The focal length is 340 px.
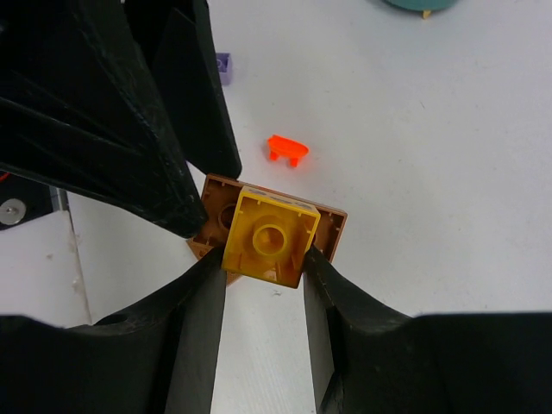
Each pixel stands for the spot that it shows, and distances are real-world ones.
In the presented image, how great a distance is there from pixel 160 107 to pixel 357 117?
33.2 cm

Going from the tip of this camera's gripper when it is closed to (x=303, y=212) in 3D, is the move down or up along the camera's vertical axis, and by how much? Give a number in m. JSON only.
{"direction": "up", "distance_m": 0.018}

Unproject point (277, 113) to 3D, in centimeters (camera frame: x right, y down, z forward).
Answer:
(-0.1, -11.4, 40.7)

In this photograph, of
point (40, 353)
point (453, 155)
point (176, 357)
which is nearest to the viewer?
point (40, 353)

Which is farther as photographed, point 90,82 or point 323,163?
point 323,163

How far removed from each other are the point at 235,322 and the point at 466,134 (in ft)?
1.088

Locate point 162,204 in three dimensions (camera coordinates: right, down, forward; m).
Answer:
(-0.041, -0.002, 0.121)

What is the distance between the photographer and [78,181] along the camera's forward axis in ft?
0.382

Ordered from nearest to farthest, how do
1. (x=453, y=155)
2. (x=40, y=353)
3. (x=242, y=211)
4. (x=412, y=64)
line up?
(x=40, y=353) < (x=242, y=211) < (x=453, y=155) < (x=412, y=64)

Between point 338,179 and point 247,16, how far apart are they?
0.265m

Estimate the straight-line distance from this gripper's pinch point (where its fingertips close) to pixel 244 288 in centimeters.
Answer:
20.4

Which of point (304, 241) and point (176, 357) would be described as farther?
point (304, 241)

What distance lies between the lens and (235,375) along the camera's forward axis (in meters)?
0.316

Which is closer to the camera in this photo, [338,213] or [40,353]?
[40,353]

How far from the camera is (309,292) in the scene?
0.113 meters

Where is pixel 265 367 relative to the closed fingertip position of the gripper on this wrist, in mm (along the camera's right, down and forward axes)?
(-7, 129, 168)

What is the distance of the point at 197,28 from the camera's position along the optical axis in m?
0.135

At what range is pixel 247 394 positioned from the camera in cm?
31.0

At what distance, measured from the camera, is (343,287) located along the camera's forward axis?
0.095 meters

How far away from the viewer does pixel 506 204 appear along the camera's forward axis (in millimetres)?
364

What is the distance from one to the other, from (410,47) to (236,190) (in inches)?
15.65

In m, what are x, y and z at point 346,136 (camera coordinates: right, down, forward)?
(0.079, -0.084, 0.395)

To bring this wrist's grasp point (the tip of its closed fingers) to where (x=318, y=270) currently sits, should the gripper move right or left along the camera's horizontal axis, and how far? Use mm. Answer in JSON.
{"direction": "right", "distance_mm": 18}

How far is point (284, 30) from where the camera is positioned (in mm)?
448

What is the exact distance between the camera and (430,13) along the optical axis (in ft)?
1.490

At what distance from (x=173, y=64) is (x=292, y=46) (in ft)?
1.112

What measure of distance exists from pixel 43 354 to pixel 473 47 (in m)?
0.535
